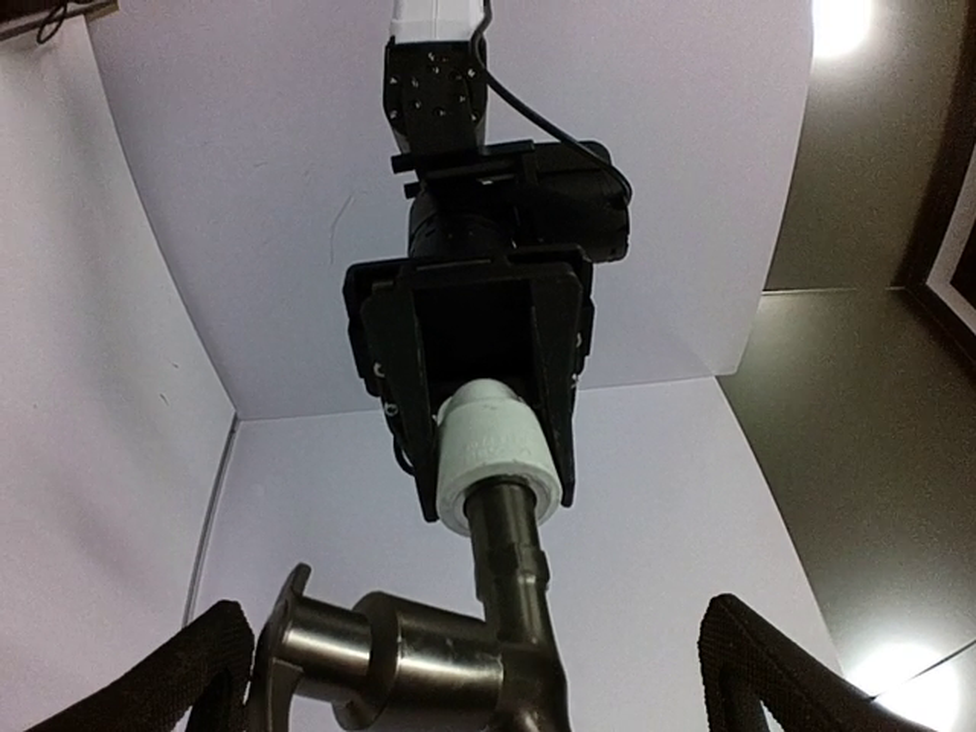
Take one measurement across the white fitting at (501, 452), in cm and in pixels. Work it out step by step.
Physical size ≈ 3.2 cm
Edge pixels: (439, 462), (548, 446)
Size in the image = √((548 - 439)² + (462 - 446)²) = 110 px
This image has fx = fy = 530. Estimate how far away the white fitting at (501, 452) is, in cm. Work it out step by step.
Depth = focal length × physical size / size in the image = 530 × 3.2 / 110 = 15.4 cm
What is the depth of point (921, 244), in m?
1.165
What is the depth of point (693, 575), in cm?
67.8
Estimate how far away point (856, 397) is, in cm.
93.2
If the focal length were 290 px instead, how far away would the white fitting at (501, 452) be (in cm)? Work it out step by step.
Depth = focal length × physical size / size in the image = 290 × 3.2 / 110 = 8.4 cm
